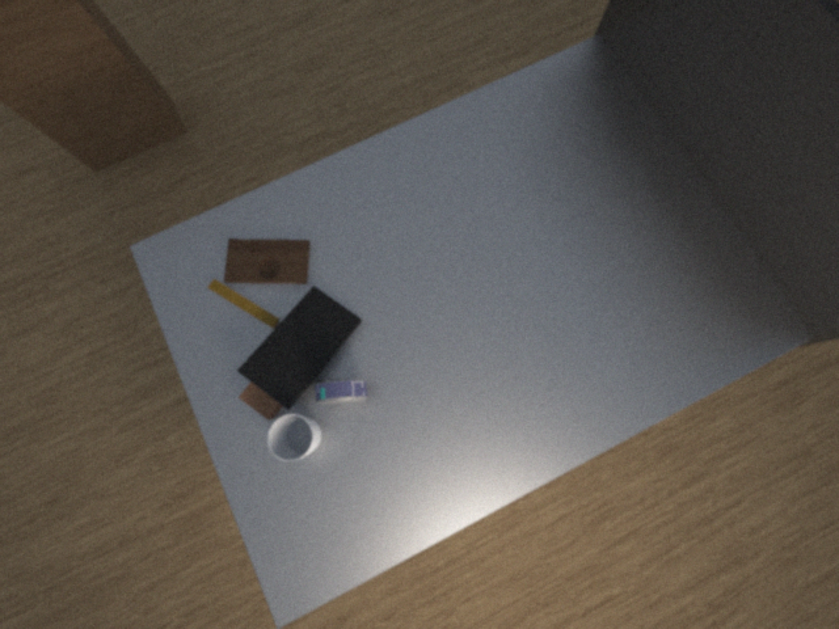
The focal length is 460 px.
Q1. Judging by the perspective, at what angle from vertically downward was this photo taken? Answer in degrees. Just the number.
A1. 13

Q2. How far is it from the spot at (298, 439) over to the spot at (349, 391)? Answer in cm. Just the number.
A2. 14.8

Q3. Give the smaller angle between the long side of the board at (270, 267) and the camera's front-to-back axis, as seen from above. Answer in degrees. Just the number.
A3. 86

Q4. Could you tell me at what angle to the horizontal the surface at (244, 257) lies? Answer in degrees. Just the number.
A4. 0

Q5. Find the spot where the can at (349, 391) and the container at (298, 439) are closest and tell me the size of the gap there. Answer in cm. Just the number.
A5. 2.9

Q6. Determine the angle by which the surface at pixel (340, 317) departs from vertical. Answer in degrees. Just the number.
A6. 79

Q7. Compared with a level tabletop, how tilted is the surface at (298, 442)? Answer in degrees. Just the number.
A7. 1

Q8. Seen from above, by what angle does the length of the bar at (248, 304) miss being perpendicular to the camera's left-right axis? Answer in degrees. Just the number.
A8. 56

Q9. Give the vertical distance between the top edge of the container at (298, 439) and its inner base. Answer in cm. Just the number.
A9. 7.8

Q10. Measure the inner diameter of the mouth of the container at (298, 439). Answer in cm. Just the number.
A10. 6.9

